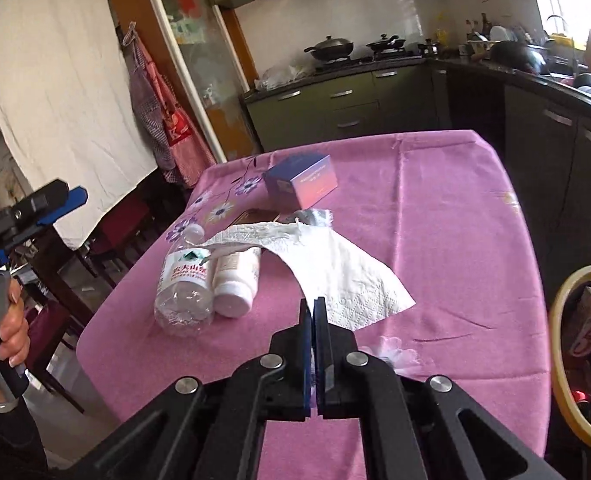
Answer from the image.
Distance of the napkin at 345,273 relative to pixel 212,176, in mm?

569 millimetres

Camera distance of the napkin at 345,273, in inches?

5.6 inches

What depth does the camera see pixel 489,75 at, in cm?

68.6 centimetres

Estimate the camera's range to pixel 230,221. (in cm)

43.5 centimetres

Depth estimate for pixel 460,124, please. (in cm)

114.9 centimetres

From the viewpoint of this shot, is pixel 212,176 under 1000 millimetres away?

yes

